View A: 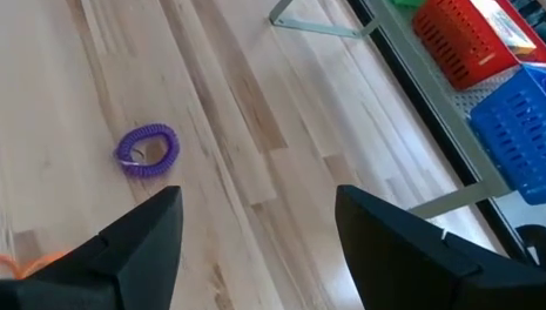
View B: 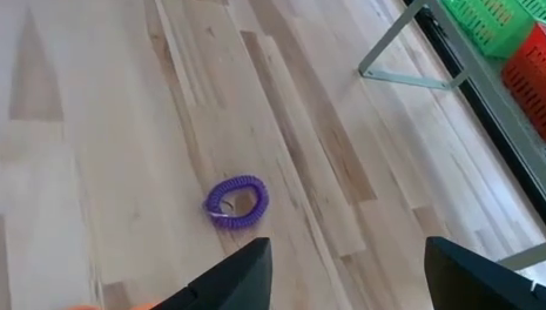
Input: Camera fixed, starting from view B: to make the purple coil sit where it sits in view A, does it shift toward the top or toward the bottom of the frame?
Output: toward the top
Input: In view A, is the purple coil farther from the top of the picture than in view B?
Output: no
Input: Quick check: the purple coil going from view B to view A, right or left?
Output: left
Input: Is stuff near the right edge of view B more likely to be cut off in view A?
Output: no
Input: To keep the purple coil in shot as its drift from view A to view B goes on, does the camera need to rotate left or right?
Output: right
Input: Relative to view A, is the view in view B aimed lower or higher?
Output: higher
